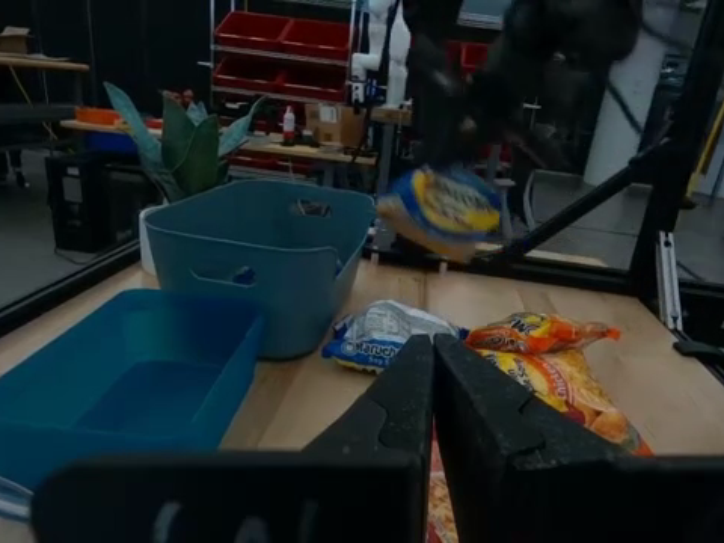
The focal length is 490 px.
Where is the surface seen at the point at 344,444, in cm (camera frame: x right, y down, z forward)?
(-0.2, 2.1, 6.0)

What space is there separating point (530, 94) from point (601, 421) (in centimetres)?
29.7

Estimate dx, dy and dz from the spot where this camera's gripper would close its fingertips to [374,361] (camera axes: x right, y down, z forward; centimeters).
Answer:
(-0.5, 6.4, 34.7)

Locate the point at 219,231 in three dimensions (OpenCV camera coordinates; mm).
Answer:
(-165, -46, 582)

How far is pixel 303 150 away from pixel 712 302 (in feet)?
7.48

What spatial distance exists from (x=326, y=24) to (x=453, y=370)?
12.396ft

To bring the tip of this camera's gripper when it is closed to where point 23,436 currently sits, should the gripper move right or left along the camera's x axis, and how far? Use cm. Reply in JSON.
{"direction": "left", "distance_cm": 20.3}

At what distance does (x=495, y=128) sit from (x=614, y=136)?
440.1 centimetres

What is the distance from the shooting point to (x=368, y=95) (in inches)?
101.39

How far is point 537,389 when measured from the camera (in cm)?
41.0

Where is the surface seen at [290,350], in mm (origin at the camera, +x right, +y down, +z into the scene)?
(-68, 76, 472)

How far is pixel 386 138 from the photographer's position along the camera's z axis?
8.218ft

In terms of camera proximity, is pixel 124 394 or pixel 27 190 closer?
pixel 124 394

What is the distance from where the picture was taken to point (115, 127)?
10.010 feet

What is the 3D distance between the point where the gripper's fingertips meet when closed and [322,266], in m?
0.33

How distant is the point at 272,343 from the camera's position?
46.3 cm

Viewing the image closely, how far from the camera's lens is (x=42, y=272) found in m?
2.62

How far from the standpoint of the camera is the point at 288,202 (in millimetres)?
661

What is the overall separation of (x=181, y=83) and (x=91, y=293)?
11.236ft

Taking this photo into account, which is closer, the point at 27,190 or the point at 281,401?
the point at 281,401

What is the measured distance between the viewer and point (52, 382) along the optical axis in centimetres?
34.9

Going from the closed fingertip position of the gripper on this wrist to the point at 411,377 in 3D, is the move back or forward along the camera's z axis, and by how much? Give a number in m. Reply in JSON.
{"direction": "back", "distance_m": 0.029}

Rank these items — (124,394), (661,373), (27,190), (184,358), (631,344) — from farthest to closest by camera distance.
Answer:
(27,190)
(631,344)
(661,373)
(184,358)
(124,394)

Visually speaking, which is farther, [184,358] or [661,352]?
[661,352]

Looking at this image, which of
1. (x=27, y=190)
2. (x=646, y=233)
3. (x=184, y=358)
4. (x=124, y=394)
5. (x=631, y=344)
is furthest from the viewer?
(x=27, y=190)

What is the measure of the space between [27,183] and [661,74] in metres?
5.24

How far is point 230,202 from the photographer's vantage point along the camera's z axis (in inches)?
23.69
